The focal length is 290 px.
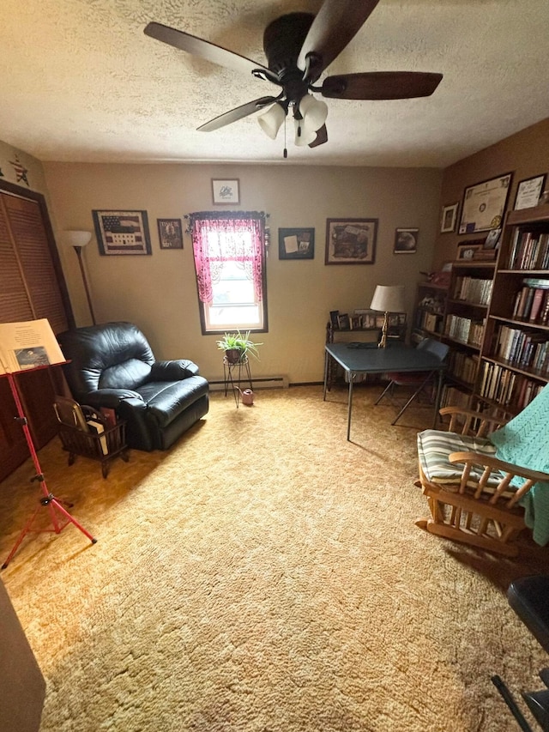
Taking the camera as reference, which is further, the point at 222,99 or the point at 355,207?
the point at 355,207

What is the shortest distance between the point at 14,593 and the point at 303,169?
4.03 meters

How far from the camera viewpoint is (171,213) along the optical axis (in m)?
3.17

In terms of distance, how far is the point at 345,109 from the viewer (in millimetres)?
1950

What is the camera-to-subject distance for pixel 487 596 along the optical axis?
1.41 m

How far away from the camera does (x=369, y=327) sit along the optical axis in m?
3.59

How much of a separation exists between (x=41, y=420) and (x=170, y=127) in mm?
2685

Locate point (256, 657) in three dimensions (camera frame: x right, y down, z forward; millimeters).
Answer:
(-75, 1188, 1194)

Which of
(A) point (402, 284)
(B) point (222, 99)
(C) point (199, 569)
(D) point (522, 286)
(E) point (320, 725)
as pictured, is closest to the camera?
(E) point (320, 725)

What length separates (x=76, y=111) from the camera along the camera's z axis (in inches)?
75.6

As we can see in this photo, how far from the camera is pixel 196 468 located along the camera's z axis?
7.61ft

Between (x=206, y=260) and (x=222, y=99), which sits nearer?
(x=222, y=99)

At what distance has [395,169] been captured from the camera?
3.27 m

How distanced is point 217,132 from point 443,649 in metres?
3.42

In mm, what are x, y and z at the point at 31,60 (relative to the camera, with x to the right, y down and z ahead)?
(-1188, -1492, 1433)

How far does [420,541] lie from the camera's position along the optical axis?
5.54 ft

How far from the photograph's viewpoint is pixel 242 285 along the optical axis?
357 cm

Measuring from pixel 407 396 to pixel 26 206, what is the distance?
171 inches

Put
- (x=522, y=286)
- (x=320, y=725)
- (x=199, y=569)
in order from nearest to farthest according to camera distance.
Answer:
(x=320, y=725)
(x=199, y=569)
(x=522, y=286)

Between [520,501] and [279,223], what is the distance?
318 cm

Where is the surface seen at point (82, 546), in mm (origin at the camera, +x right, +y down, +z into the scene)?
(-1097, 1031, 1679)

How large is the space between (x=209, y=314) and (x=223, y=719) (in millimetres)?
3233
